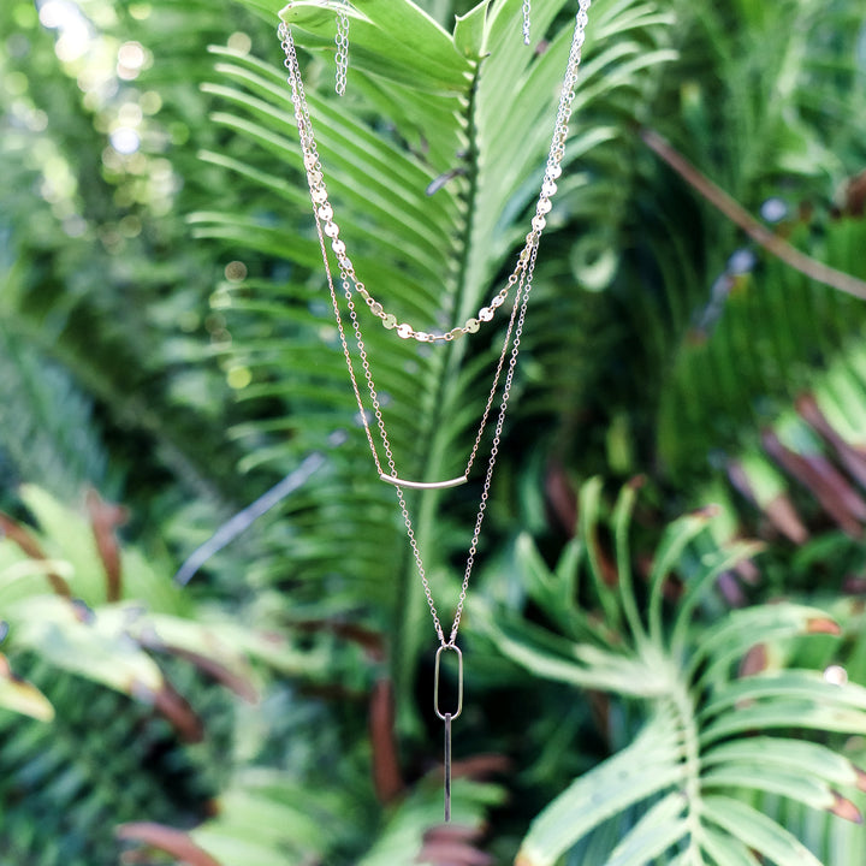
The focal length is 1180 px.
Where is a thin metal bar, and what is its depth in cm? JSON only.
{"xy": [448, 767], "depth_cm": 41.8}
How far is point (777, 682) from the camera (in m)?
0.412
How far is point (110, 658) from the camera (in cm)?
42.7
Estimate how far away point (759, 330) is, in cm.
54.1
